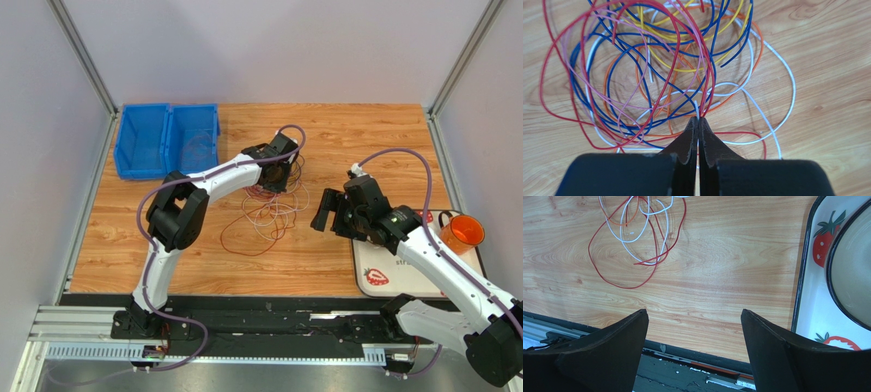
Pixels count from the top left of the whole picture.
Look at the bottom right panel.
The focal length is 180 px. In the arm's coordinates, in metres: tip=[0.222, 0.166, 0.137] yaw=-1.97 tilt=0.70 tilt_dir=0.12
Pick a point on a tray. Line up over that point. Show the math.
Tray: pixel (805, 257)
Spot straight below the gripper: (728, 282)
Error right in the picture ≈ 0.091 m
Error up in the picture ≈ 0.041 m
Picture right, in the arm's axes = (cos(yaw), sin(yaw)) = (cos(-1.97), sin(-1.97)) = (-0.389, -0.921)
Picture up, in the arm's axes = (-sin(yaw), cos(yaw)) = (0.921, -0.389)
Move = error right · picture right + error up · picture up = 0.091 · (-0.389, -0.921) + 0.041 · (0.921, -0.389) = (0.002, -0.100) m
New position = tip + move = (0.222, 0.166) + (0.002, -0.100) = (0.224, 0.066) m
Distance to move = √(0.002² + (-0.100)²) = 0.100 m
Already lined up (within 0.02 m)? 0.100 ≥ 0.02, so no
